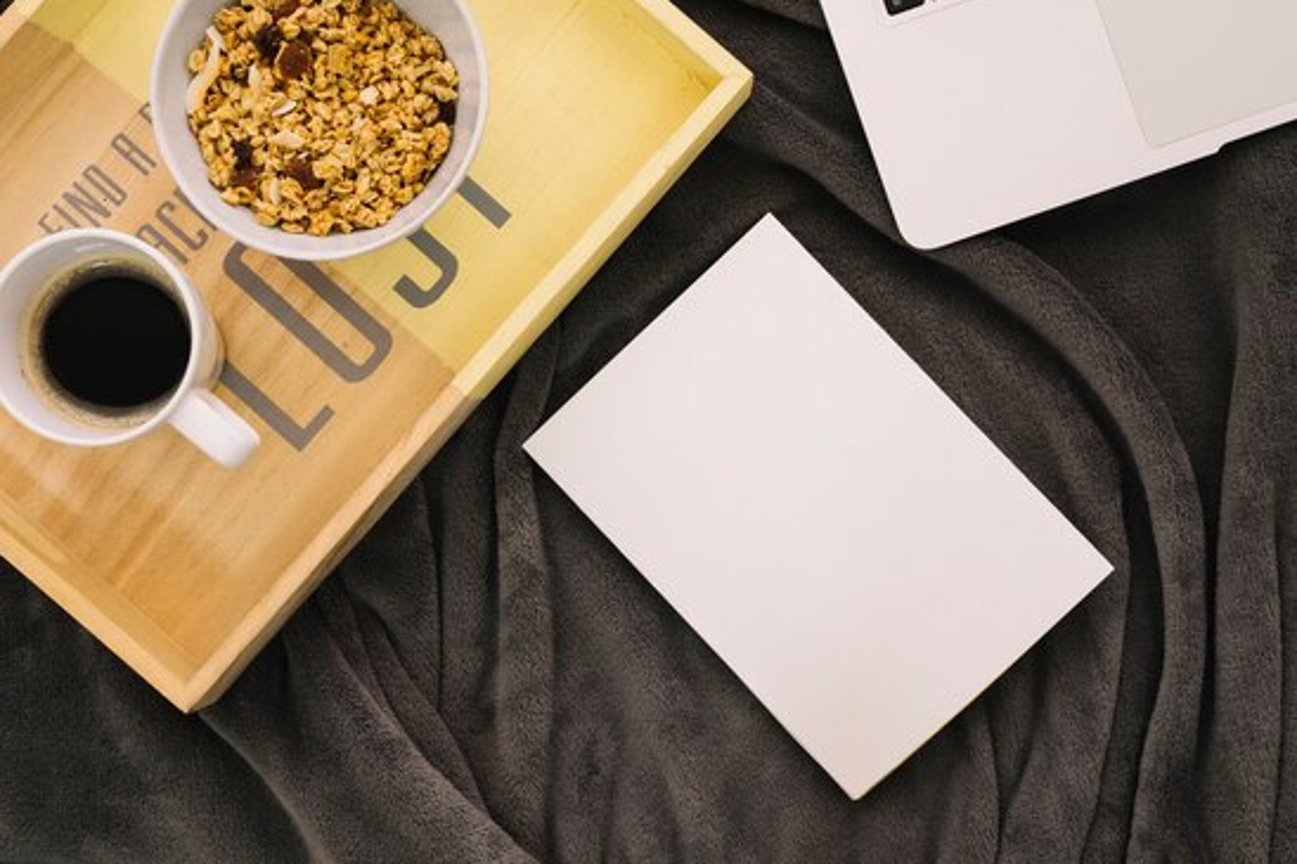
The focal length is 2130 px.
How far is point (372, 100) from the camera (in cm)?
82.4
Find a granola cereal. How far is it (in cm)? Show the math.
Location: (320, 105)
Endpoints: (188, 62), (448, 147)
Span in pixels = sqrt((448 - 188)^2 + (147 - 62)^2) = 274 px
True span ≈ 10.5 cm
Depth = focal length * true span / span in pixels = 2130 * 10.5 / 274 = 81.6 cm
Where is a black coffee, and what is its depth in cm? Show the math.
Location: (114, 339)
Endpoints: (43, 323), (190, 356)
Span in pixels = sqrt((190 - 43)^2 + (356 - 323)^2) = 151 px
True span ≈ 5.8 cm
Depth = focal length * true span / span in pixels = 2130 * 5.8 / 151 = 81.8 cm
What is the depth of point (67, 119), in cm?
85.0
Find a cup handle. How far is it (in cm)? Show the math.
Location: (214, 427)
Endpoints: (181, 401), (249, 455)
Span in pixels = sqrt((249 - 181)^2 + (455 - 401)^2) = 87 px
True span ≈ 3.2 cm
Depth = focal length * true span / span in pixels = 2130 * 3.2 / 87 = 78.3 cm
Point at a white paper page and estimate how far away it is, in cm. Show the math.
Location: (815, 507)
Endpoints: (644, 332), (990, 682)
Span in pixels = sqrt((990 - 644)^2 + (682 - 332)^2) = 492 px
True span ≈ 21.1 cm
Depth = focal length * true span / span in pixels = 2130 * 21.1 / 492 = 91.3 cm
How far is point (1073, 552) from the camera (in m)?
0.91
